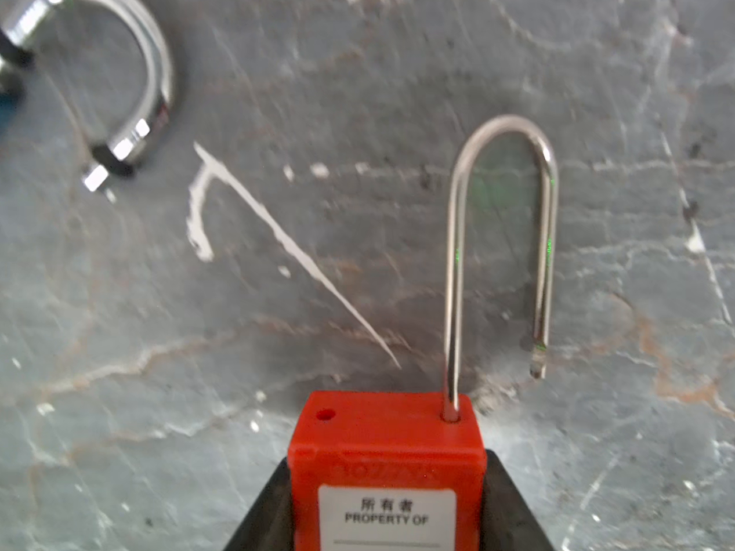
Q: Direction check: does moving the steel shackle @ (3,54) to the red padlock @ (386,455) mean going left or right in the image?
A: Right.
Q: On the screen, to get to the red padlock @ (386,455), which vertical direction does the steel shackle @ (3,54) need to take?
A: Down.
